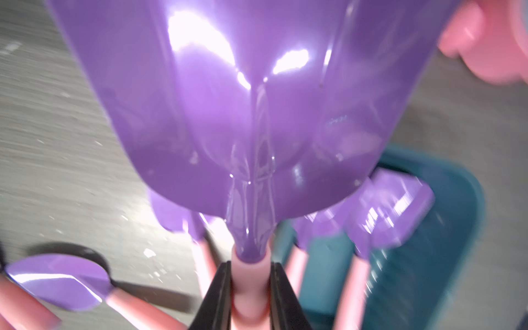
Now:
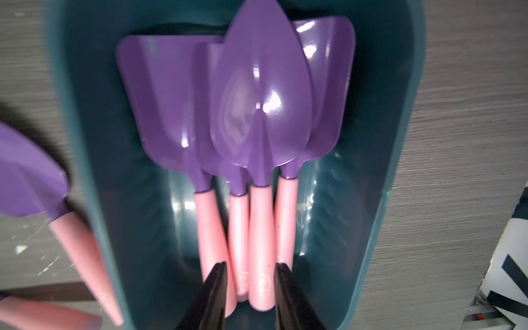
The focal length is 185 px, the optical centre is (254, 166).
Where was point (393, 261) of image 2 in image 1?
out of view
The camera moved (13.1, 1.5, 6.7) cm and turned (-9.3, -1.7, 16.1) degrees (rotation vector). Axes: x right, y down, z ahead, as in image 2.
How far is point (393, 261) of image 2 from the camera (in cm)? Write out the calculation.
Same point in image 1: out of view, so can't triangulate
Depth by eye ≈ 21.3 cm
